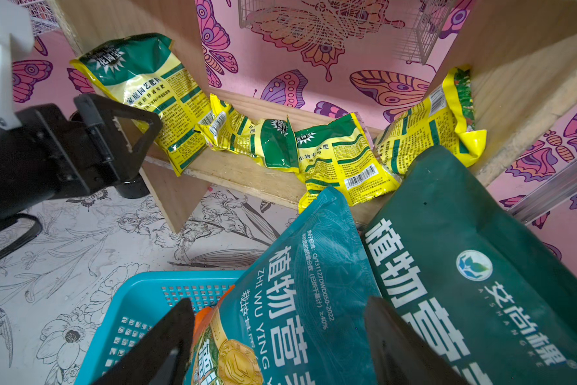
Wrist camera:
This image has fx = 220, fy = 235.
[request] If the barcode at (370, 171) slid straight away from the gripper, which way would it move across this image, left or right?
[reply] Right.
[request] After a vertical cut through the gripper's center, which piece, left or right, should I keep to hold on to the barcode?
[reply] Right.
